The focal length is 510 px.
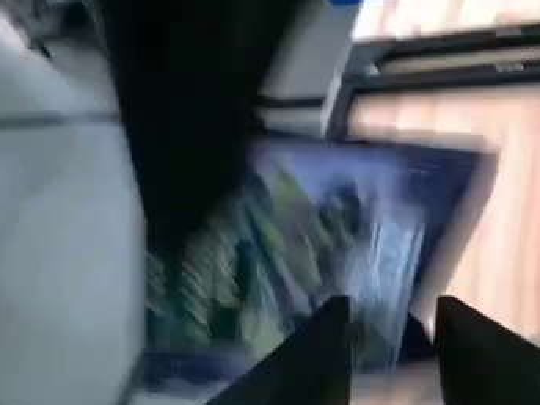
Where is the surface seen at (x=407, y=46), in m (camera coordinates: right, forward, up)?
(0.167, 0.611, 0.190)

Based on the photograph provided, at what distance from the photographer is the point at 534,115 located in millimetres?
493

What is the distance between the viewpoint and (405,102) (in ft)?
1.930

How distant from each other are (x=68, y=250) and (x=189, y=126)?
2.291 meters

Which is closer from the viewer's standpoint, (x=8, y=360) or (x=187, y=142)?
(x=187, y=142)

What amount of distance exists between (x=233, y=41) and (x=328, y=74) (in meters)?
1.964

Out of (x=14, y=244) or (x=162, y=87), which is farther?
(x=14, y=244)

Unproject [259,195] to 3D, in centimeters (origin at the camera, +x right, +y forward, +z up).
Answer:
(-0.2, 11.9, 0.1)

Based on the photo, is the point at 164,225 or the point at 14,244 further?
the point at 14,244

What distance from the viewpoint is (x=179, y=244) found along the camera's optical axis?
0.382ft

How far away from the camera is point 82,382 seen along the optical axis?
1801mm

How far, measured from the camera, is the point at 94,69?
2974mm

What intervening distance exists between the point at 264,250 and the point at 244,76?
0.127 ft

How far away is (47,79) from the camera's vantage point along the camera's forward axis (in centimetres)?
319.2

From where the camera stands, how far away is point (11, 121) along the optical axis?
3135 mm

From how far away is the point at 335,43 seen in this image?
6.807ft

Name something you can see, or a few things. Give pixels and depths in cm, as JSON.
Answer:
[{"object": "dark blue-green tea packet", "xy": [313, 245], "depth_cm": 11.3}]

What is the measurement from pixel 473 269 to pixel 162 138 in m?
0.400
